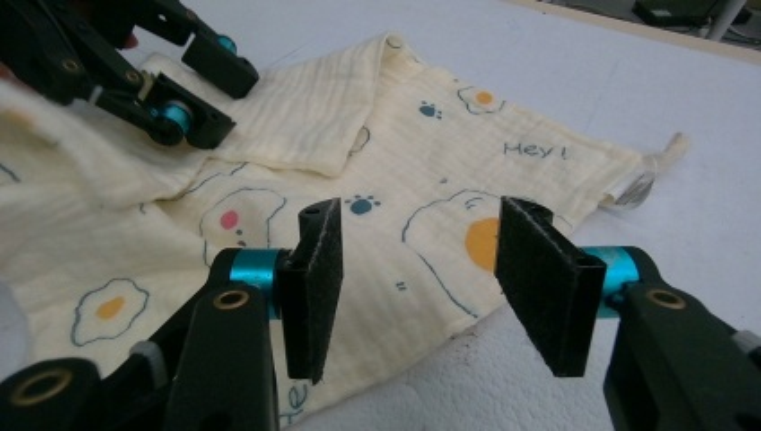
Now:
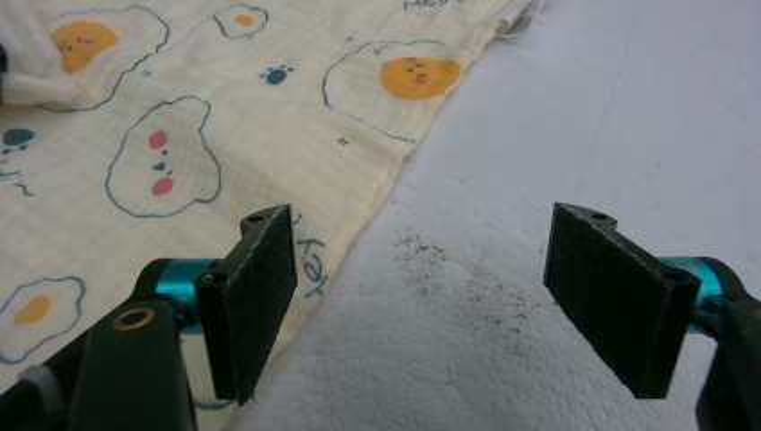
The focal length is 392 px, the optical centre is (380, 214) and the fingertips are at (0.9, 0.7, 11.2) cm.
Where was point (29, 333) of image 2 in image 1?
[98, 326]
